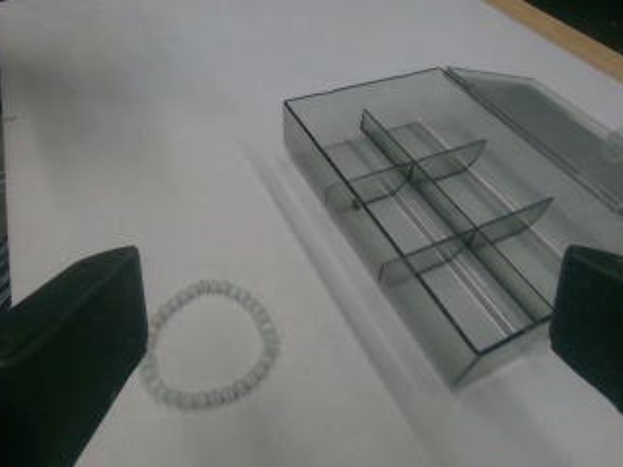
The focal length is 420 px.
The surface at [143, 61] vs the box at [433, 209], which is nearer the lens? the box at [433, 209]
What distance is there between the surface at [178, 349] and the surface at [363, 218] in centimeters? 11.0 cm
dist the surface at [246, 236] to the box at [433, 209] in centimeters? 11.4 cm
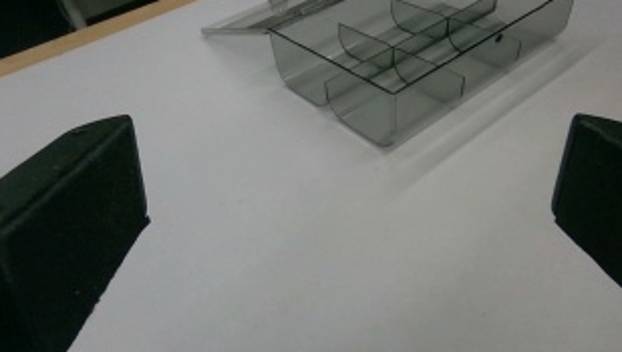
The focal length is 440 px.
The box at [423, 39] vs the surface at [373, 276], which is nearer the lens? the surface at [373, 276]
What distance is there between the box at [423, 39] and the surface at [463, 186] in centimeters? 14.5 cm
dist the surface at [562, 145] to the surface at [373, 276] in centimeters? 13.9 cm
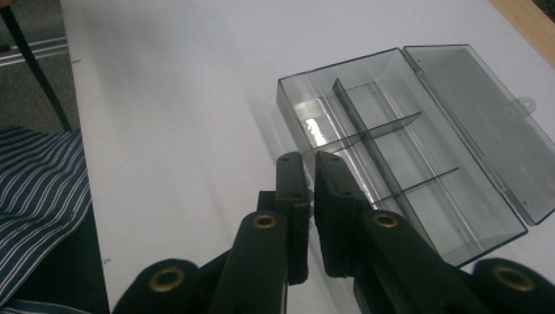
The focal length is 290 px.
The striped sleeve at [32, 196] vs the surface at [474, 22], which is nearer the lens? the striped sleeve at [32, 196]
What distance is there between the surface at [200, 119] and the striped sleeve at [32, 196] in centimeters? 18.7 cm
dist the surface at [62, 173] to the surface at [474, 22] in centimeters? 52.1 cm
